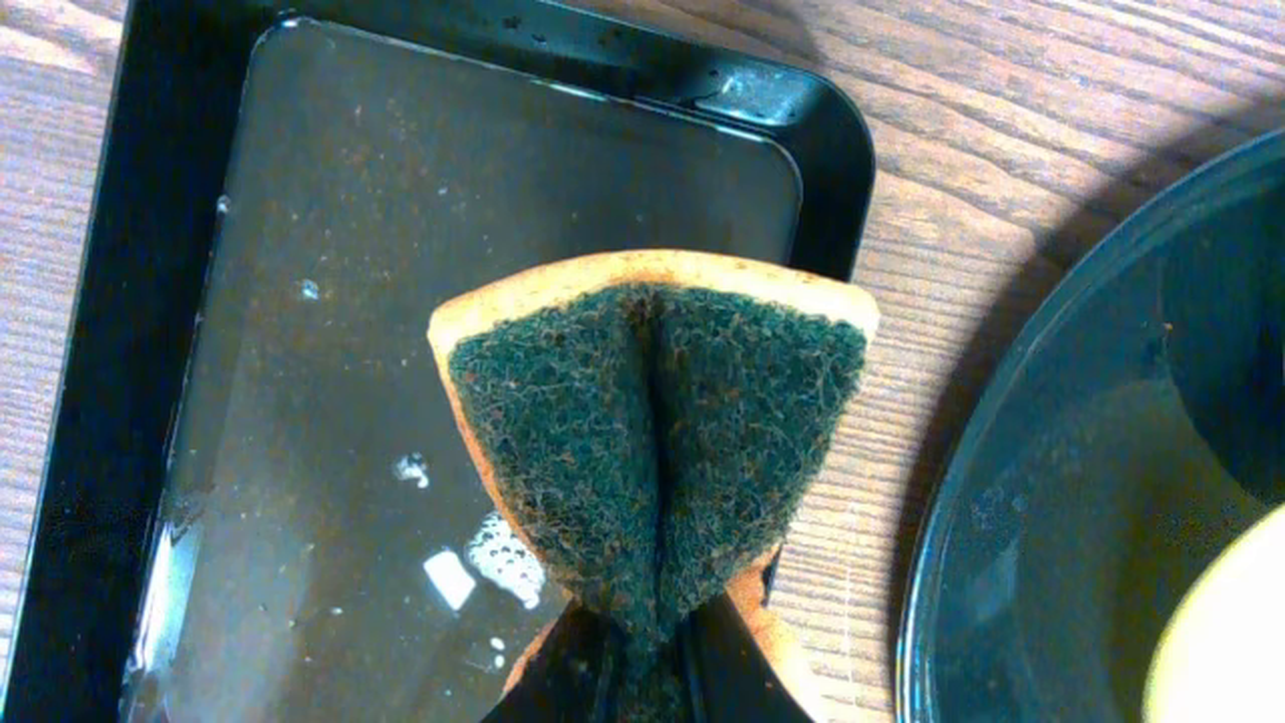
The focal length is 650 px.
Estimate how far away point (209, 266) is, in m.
0.193
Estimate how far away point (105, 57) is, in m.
0.189
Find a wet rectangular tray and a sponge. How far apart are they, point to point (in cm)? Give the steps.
Wet rectangular tray: at (376, 151), depth: about 19.5 cm
Sponge: at (649, 370), depth: about 8.3 cm
Offset across the image: about 10.4 cm
Depth offset = 19.5 - 8.3 = 11.2 cm
Total distance = sqrt(offset across the image^2 + depth offset^2) = sqrt(10.4^2 + 11.2^2) = 15.3 cm
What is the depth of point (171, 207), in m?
0.171
